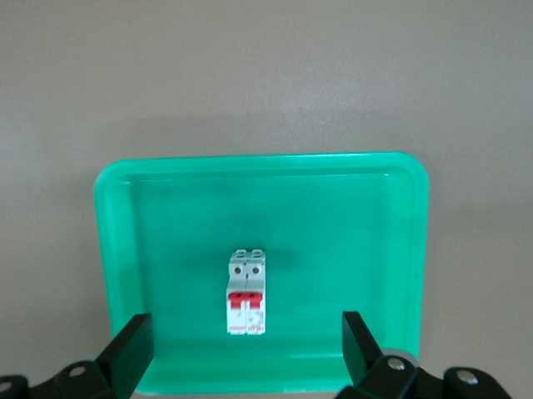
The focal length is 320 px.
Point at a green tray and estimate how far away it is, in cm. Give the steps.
Position in the image: (337, 220)
Endpoints: (105, 277), (422, 270)
Size in the image = sqrt((422 - 105)^2 + (277 - 270)^2) = 317 px
Real size: about 33.1 cm
Depth = focal length * real size / size in the image = 320 * 33.1 / 317 = 33.4 cm
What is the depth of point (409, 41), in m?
0.310
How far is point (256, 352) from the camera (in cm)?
37.6
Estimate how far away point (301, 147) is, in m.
0.330
